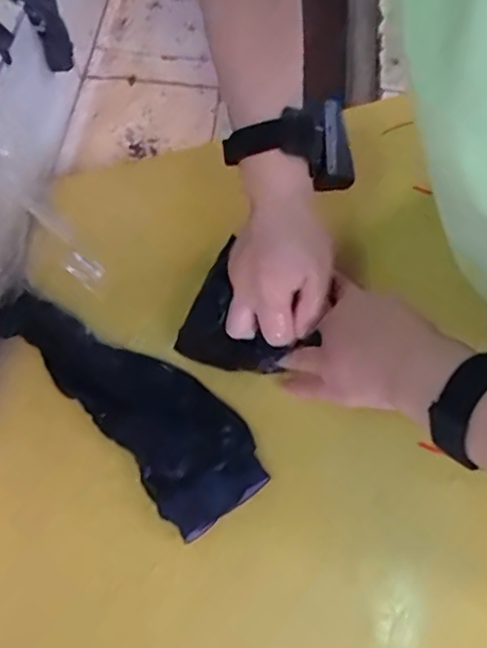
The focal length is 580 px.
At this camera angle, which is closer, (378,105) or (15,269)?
(378,105)

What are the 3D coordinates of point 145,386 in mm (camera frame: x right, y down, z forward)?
(-89, 56, 533)

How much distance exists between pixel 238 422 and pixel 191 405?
49 mm

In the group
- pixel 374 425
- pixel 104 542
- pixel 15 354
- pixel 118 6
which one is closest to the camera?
pixel 374 425

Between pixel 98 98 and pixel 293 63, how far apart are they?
45.6 centimetres

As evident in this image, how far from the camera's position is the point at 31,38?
24.82 inches

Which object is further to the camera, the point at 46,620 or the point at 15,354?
the point at 15,354

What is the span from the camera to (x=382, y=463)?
43.1 centimetres

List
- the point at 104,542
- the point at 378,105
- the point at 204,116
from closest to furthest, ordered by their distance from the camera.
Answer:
the point at 104,542 → the point at 378,105 → the point at 204,116

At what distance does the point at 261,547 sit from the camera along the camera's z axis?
44.2cm

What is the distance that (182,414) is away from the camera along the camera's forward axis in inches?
19.75

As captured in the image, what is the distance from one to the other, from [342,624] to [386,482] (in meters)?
0.097

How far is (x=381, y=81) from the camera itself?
59.2 cm

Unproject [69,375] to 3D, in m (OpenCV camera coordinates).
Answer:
(-0.167, 0.048, 0.564)

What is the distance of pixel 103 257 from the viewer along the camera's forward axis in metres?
0.611

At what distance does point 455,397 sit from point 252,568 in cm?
21.1

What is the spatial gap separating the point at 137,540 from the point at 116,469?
0.215ft

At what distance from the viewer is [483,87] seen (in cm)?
22.1

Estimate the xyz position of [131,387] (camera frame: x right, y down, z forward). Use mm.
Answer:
(-103, 57, 540)

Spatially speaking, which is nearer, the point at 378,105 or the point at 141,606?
the point at 141,606

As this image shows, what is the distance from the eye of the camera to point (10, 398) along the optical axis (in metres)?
0.610

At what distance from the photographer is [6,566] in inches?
20.31

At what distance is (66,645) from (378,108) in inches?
21.22
